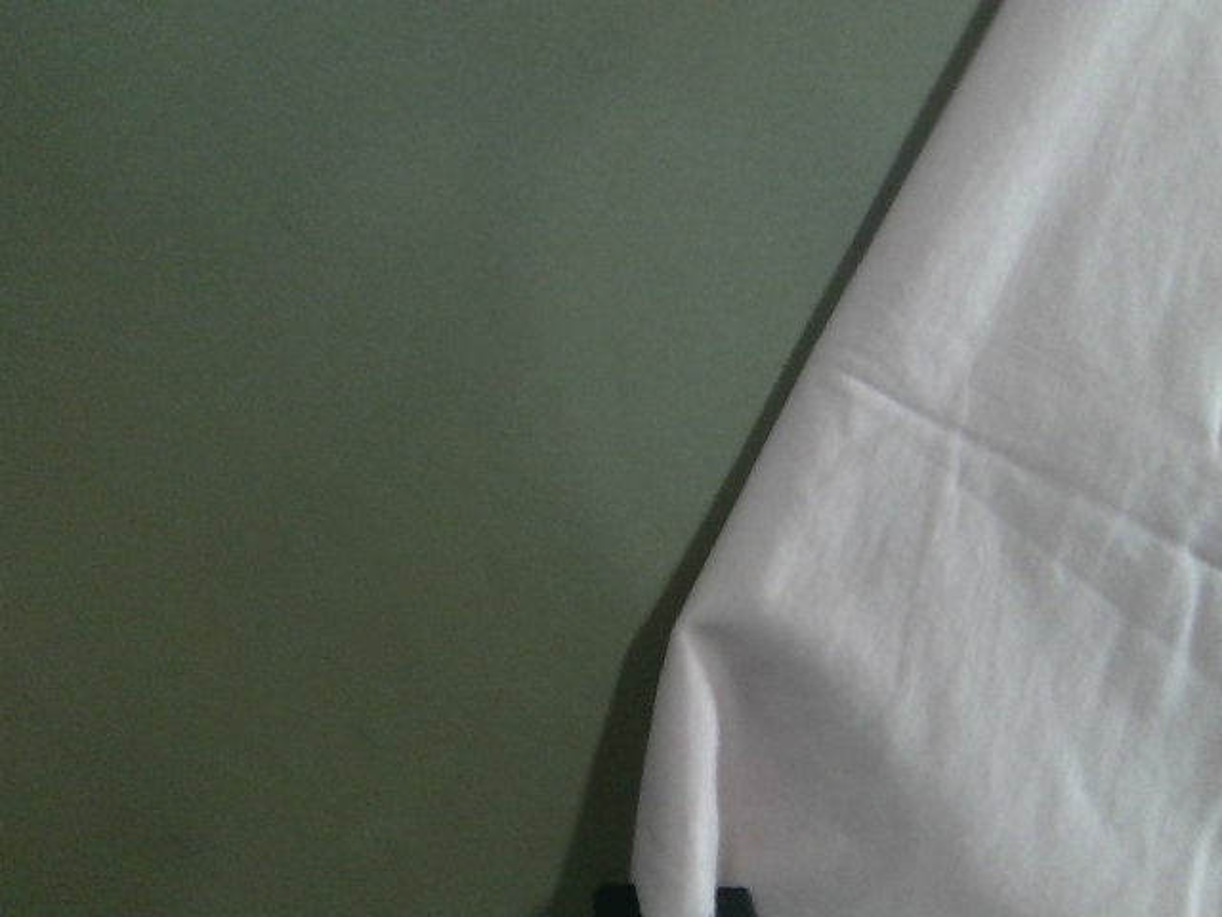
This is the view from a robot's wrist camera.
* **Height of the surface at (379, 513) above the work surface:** 0.000 m
